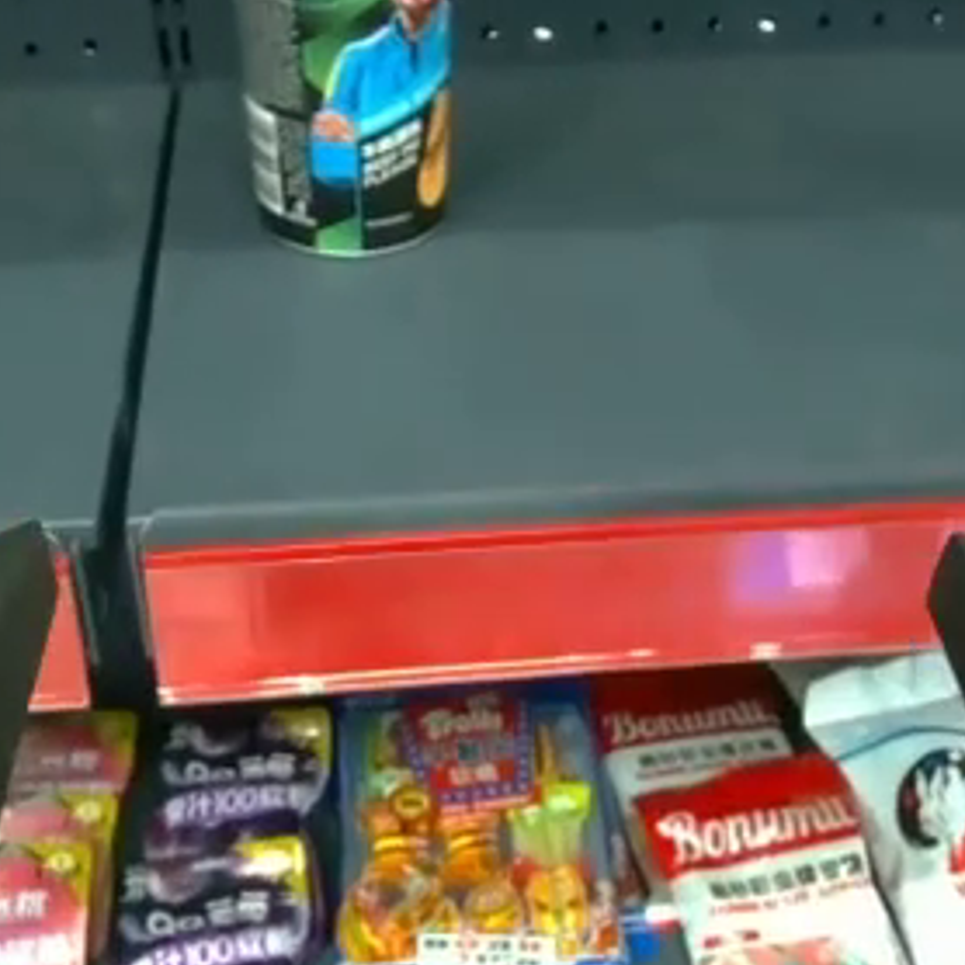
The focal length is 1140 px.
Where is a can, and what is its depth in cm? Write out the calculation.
Location: (341, 32)
Opposite edges: (248, 116), (449, 116)
Apparent span = 449 - 248 = 201 px
Real span ~ 6.4 cm
Depth = focal length * real span / apparent span = 1140 * 6.4 / 201 = 36.3 cm
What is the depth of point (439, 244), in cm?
38.3
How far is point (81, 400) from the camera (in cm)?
32.3
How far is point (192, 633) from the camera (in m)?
0.285
